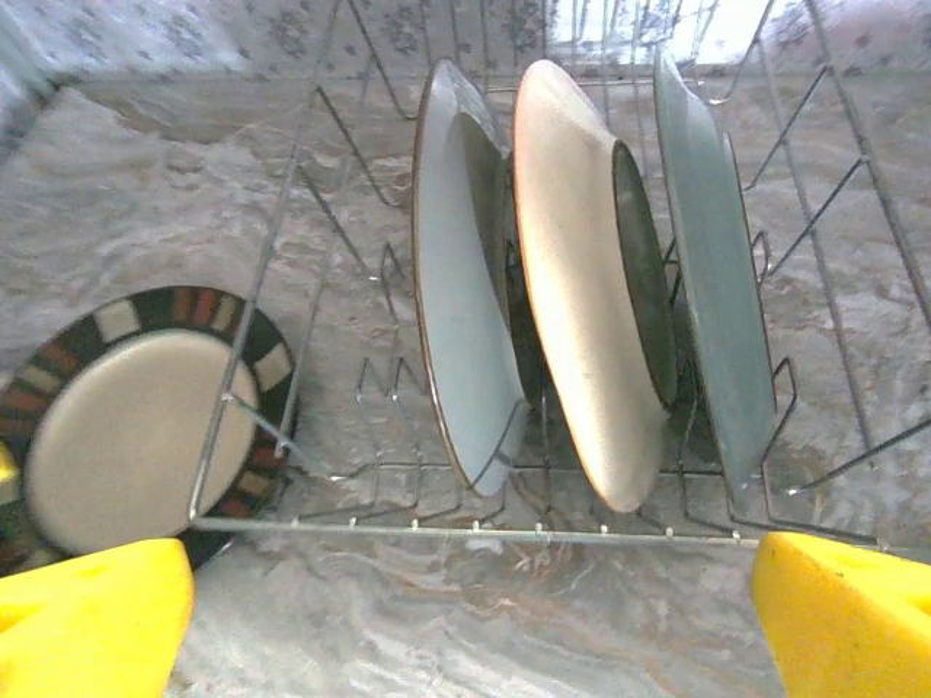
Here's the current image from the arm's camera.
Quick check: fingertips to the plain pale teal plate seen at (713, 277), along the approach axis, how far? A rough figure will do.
11 centimetres
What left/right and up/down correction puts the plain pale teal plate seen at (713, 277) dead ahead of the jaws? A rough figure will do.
8 centimetres right, 1 centimetre up
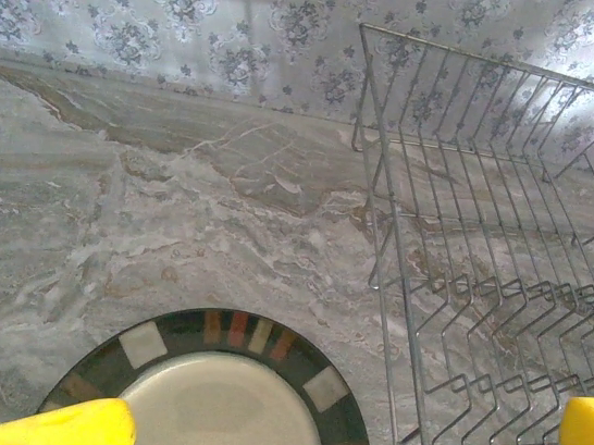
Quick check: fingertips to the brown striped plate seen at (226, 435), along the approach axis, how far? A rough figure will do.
15 centimetres
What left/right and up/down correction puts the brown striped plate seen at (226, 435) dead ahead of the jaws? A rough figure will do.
8 centimetres left, 17 centimetres down
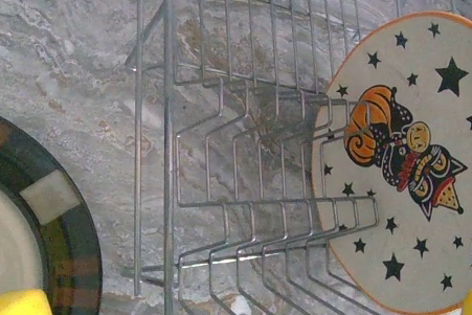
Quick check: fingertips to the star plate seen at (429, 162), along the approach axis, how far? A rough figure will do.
19 centimetres
